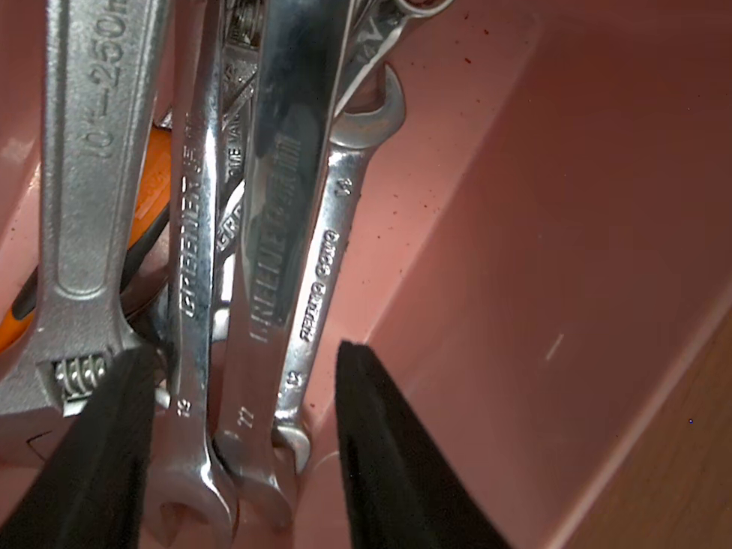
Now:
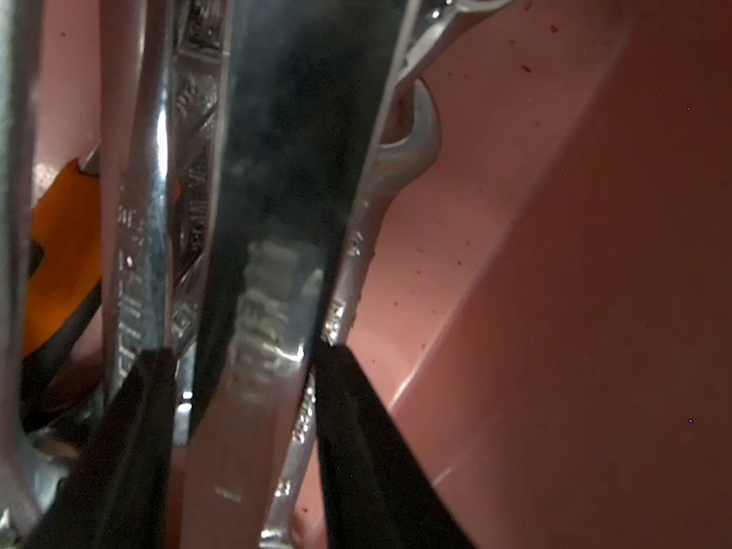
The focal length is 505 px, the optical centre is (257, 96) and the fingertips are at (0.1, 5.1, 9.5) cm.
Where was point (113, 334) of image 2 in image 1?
[177, 240]
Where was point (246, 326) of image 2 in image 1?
[269, 193]
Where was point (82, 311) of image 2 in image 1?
[153, 228]
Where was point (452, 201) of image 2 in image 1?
[417, 158]
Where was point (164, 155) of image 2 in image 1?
[214, 111]
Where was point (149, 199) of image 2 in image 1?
[204, 141]
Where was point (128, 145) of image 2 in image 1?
[190, 104]
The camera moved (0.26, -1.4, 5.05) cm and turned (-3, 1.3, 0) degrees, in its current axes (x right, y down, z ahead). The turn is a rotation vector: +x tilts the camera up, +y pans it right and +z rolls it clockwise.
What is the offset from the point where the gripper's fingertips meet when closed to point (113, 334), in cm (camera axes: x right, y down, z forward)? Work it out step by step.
Match in image 1: (177, 240)
Lens distortion: small
With the camera's turn undone = (177, 240) rotated by (3, -1.3, 0) degrees = (166, 212)
Parallax in y = 212 − 334 = -122 px
Pixels from centre = 212 − 96 = 116 px
Depth = (focal length × move down − pixels from centre × move ahead) ÷ parallax = (505 × (-1.4) − 116 × 5.05) ÷ (-122) = (-707 − 585.8) ÷ (-122) = -1292.8 ÷ (-122) = 10.6 cm
Right of the camera ≈ -3.0 cm
Down from the camera ≈ 4.7 cm
Offset = (right, down, depth) − fingertips = (-3.0, 4.7, 10.6) − (0.1, 5.1, 9.5) = (-3.1, -0.4, 1.1) cm
Between the fingers? maybe
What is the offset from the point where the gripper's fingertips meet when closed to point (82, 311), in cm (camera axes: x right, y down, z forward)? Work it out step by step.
Match in image 1: (153, 228)
Lens distortion: small
With the camera's turn undone = (153, 228) rotated by (3, -1.3, 0) degrees = (142, 201)
Parallax in y = 201 − 311 = -110 px
Pixels from centre = 201 − 96 = 105 px
Depth = (focal length × move down − pixels from centre × move ahead) ÷ parallax = (505 × (-1.4) − 105 × 5.05) ÷ (-110) = (-707 − 530.25) ÷ (-110) = -1237.25 ÷ (-110) = 11.2 cm
Right of the camera ≈ -3.9 cm
Down from the camera ≈ 4.5 cm
Offset = (right, down, depth) − fingertips = (-3.9, 4.5, 11.2) − (0.1, 5.1, 9.5) = (-4.0, -0.6, 1.7) cm
Between the fingers? no
